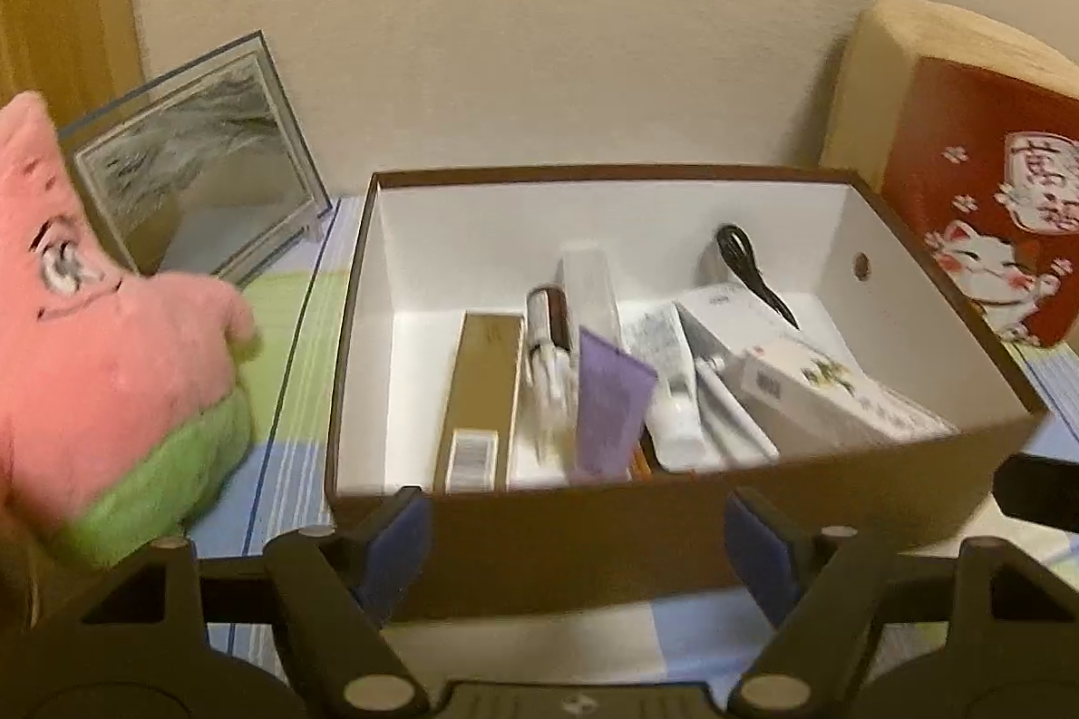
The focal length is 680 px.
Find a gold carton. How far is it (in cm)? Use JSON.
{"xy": [484, 394], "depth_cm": 35.1}
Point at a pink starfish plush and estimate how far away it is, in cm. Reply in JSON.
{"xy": [81, 340], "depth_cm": 25.0}
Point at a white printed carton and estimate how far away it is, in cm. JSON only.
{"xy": [833, 385], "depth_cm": 34.0}
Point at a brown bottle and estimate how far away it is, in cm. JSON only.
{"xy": [549, 322], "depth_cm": 38.4}
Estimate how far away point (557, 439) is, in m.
0.351
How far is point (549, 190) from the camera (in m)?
0.431
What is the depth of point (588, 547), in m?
0.272
